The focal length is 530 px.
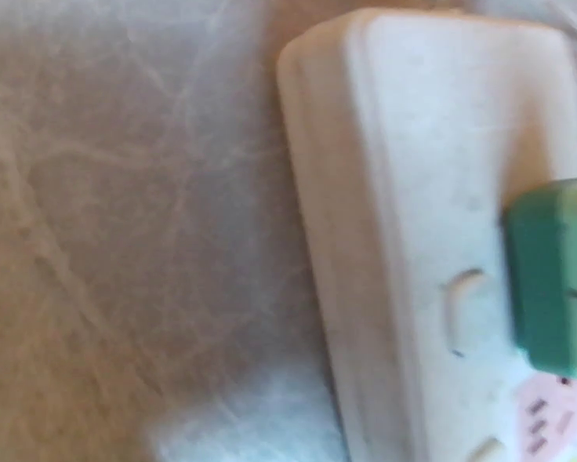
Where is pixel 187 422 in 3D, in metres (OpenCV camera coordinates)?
(-0.021, 0.040, 0.104)

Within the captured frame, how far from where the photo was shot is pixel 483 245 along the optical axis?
0.103 m

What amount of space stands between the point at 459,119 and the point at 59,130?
76mm

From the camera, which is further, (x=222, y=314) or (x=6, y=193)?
(x=222, y=314)

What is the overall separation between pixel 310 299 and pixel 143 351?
0.040m

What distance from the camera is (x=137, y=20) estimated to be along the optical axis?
0.311 feet

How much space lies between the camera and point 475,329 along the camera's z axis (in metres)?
0.103

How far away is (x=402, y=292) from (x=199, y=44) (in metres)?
0.063

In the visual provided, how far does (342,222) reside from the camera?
10.0 cm

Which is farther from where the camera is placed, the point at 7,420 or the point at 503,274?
the point at 503,274

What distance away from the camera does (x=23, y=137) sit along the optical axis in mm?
85

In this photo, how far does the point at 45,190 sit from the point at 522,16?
161mm

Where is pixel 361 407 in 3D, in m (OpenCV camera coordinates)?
(0.016, 0.039, 0.111)

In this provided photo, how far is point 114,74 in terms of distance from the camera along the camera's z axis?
93 millimetres

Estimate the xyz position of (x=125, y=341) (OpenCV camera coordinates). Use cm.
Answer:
(-3.2, 2.1, 9.7)

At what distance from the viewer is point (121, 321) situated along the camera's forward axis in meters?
0.096

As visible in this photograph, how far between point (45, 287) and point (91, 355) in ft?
0.051

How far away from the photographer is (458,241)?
0.099 meters

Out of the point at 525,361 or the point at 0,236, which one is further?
the point at 525,361

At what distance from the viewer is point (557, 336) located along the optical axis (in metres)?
0.102

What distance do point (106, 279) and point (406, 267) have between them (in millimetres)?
56
